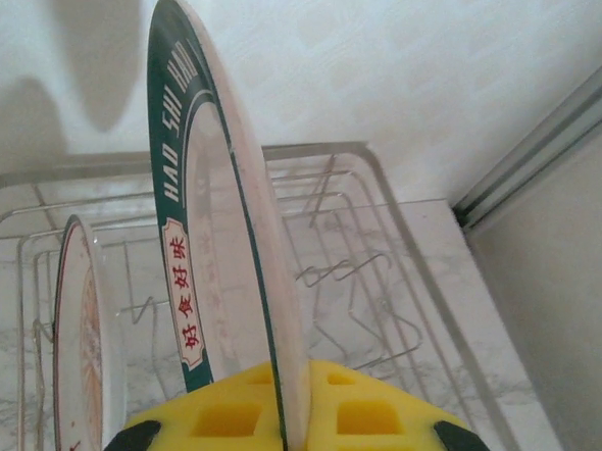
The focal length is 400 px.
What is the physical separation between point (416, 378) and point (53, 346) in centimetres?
31.5

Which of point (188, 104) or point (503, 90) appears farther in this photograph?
point (503, 90)

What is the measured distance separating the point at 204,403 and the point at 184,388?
0.291 metres

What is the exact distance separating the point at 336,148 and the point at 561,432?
0.386 m

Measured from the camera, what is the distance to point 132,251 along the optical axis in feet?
1.225

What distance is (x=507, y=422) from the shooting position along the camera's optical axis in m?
0.378

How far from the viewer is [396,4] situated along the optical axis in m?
0.239

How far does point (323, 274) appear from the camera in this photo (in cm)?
41.2

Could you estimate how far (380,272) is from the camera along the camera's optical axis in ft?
1.409

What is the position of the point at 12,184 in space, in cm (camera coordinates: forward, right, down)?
(27.6, -20.2, -2.9)

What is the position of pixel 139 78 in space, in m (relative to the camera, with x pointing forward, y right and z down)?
(0.239, -0.097, -0.089)

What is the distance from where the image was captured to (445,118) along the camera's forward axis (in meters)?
0.357

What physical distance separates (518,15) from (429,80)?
0.068 metres

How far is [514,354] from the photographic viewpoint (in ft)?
1.386

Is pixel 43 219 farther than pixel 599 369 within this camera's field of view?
No

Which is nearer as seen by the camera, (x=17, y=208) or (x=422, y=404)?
(x=422, y=404)

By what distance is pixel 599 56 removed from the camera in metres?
0.334

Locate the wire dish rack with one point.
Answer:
(378, 284)
